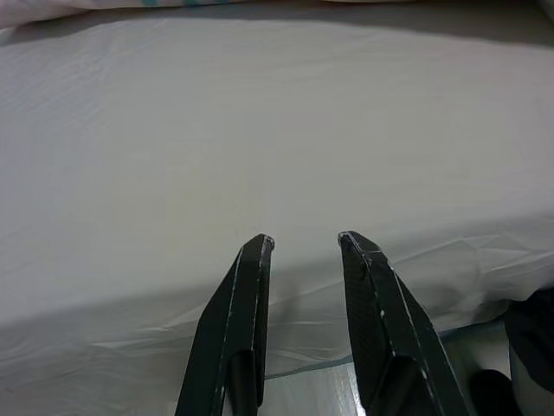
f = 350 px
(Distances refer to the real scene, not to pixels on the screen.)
From the spot at (537,242) to the spot at (230,91) it is 9.1 inches.
Of the spot at (450,41) and the spot at (119,289), nearest the camera position is the spot at (119,289).
Relative to the camera, the spot at (170,354) sits at a depth of 9.1 inches.
From the viewpoint, the spot at (230,91) is farther than the spot at (537,242) by approximately 3.1 inches.
The distance separating the spot at (170,354) and the spot at (119,289) is roughly 2.1 inches.
In the real scene, the spot at (173,232) and the spot at (419,172) are separated by 6.3 inches, point to point.
From where the picture was taken, the spot at (173,232) is about 8.9 inches away.
